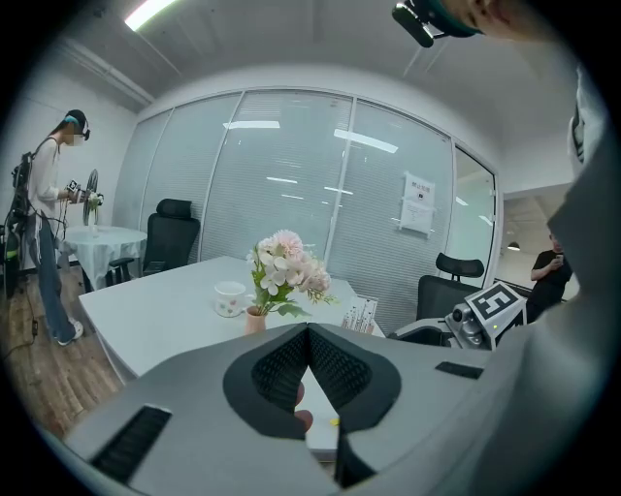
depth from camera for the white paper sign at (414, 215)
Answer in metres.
1.074 metres
